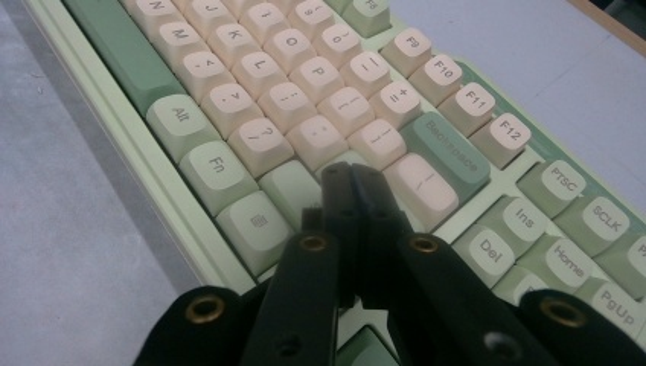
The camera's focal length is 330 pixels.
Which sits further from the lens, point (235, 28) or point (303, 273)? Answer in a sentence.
Point (235, 28) is further away.
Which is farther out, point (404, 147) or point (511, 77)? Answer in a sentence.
That's point (511, 77).
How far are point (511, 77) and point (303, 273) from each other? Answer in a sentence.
My estimate is 22.5 centimetres.
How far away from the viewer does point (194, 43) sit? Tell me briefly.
12.9 centimetres, roughly.
